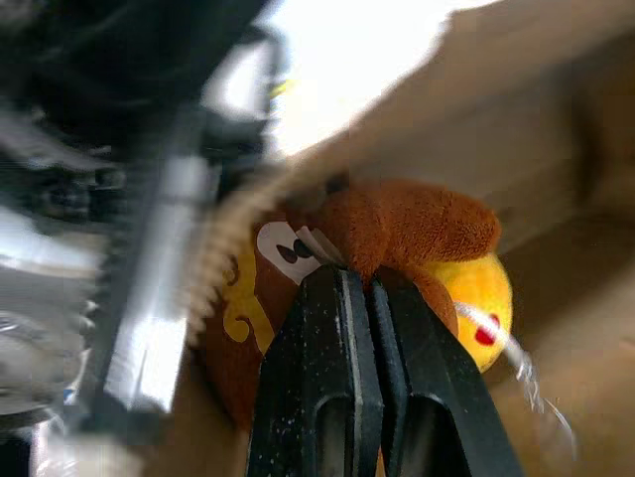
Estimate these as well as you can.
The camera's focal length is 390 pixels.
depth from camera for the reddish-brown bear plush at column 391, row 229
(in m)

About 0.099 metres.

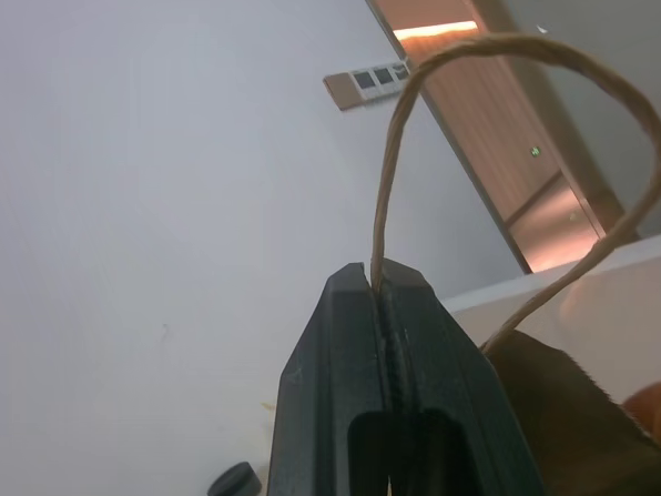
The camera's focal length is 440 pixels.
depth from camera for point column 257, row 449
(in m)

About 0.694 metres.

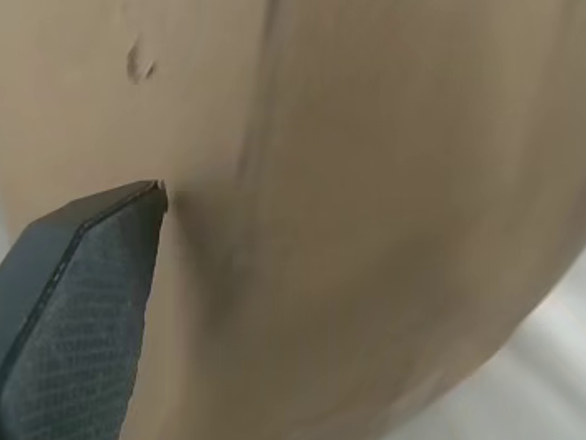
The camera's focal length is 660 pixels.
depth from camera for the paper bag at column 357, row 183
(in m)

About 0.083 metres.

